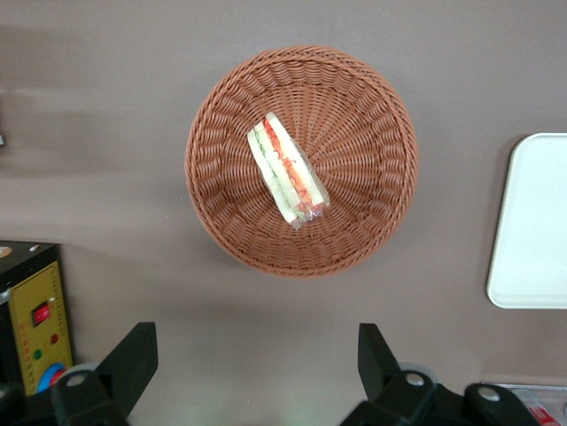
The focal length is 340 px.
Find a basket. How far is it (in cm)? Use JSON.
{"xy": [372, 231], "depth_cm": 46.4}
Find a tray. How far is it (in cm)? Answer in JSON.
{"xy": [532, 222], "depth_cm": 50.2}
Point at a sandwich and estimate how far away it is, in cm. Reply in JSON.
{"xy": [285, 169], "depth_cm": 39.2}
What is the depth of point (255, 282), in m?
0.539
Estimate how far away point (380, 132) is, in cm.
45.0
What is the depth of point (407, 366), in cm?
56.3
